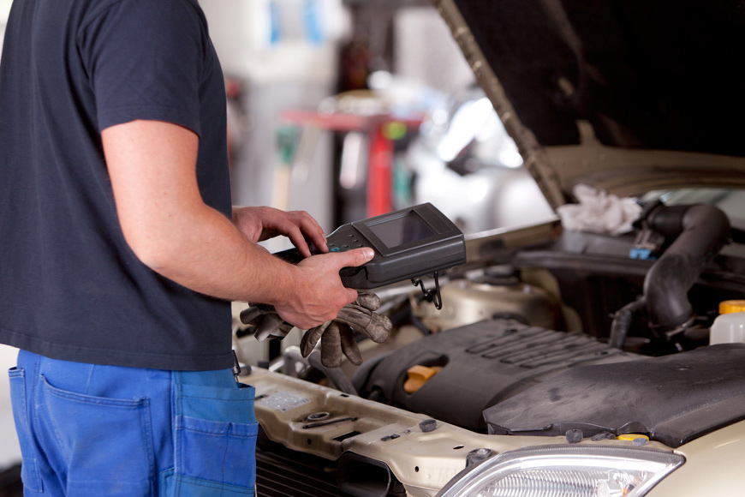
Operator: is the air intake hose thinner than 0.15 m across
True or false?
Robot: True.
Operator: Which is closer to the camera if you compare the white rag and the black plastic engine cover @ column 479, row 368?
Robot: The black plastic engine cover.
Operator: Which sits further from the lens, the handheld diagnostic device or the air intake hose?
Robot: The air intake hose.
